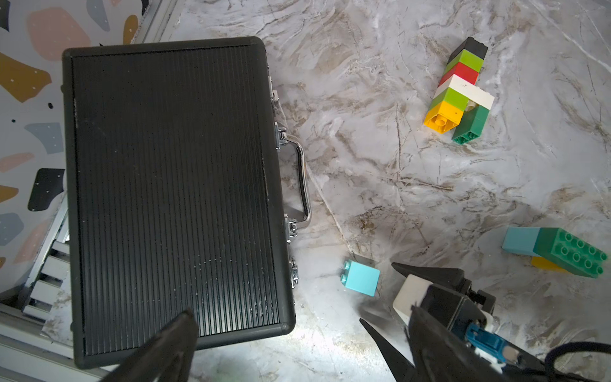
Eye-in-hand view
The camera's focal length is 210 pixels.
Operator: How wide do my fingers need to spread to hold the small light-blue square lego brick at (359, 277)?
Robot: 43 mm
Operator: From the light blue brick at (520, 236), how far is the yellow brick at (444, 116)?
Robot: 183 mm
